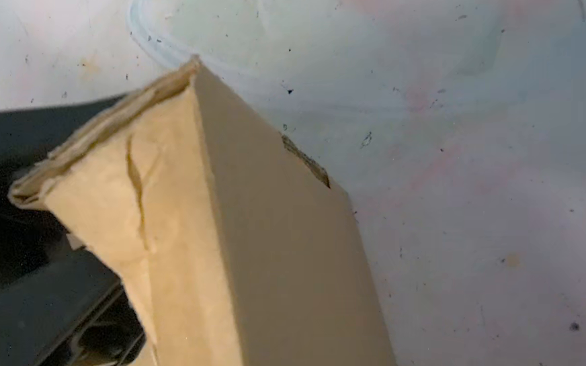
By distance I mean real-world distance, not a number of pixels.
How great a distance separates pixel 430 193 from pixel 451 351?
69 mm

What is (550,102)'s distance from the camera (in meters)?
0.213

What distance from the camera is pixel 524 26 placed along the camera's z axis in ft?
0.729

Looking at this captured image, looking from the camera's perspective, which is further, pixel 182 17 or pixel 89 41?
pixel 89 41

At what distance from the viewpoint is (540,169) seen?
21.0 cm

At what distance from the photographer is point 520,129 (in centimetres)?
21.6

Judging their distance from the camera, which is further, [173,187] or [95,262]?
[95,262]

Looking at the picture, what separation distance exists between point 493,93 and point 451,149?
0.030 meters

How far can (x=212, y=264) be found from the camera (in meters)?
0.081

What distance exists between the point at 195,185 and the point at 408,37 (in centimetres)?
18.9

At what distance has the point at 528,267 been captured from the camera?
0.205 metres

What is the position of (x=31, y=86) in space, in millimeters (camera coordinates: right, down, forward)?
(-213, -72, 355)

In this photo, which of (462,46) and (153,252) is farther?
(462,46)

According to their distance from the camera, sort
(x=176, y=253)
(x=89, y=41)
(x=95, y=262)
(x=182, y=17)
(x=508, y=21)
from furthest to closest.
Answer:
1. (x=89, y=41)
2. (x=182, y=17)
3. (x=508, y=21)
4. (x=95, y=262)
5. (x=176, y=253)

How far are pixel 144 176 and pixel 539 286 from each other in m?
0.182

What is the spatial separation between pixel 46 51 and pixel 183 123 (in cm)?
33.3

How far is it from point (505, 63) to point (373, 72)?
0.061m

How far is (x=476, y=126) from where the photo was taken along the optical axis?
0.223 m

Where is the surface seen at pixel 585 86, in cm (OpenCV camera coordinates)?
(12.6, -3.9, 20.9)

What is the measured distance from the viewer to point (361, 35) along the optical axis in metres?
0.252

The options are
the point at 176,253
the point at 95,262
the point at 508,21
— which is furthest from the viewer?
the point at 508,21

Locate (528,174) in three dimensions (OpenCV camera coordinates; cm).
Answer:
(10.4, -0.3, 21.1)

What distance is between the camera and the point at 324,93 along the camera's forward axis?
0.255m
